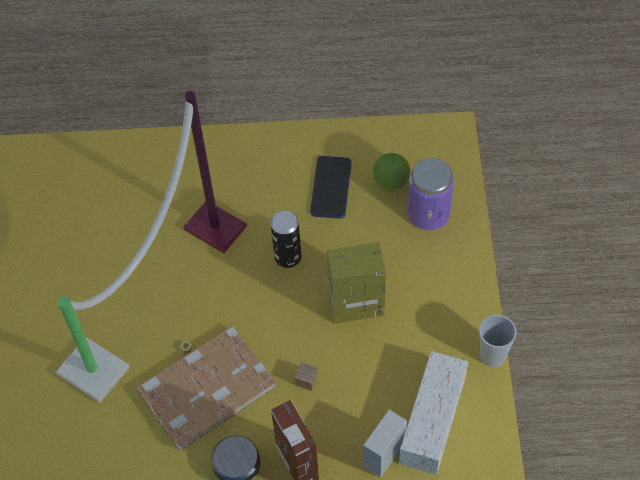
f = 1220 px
Depth reading at the book at (206, 388) (m)? A rough figure will do. Answer in JSON. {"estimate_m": 2.2}
how far away is the spot at (221, 226) from the camera in this shot
Report lengths in m. A rough figure will do. Answer in JSON. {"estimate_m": 2.4}
Can you tell me which is farther away, the spot at (15, 139) or the box at (356, 282)? Answer in JSON. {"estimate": "spot at (15, 139)"}
Give the depth of the spot at (427, 389) relative to the camera. Report lengths in m. A rough figure will do. Answer in JSON. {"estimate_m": 2.2}
Is the spot at (193, 270) in excess of 3.1 m from the lens? Answer in JSON. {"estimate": false}
Along the viewing direction, how far away is the spot at (211, 207) (m)? A rough figure will do. Answer in JSON. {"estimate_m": 2.4}
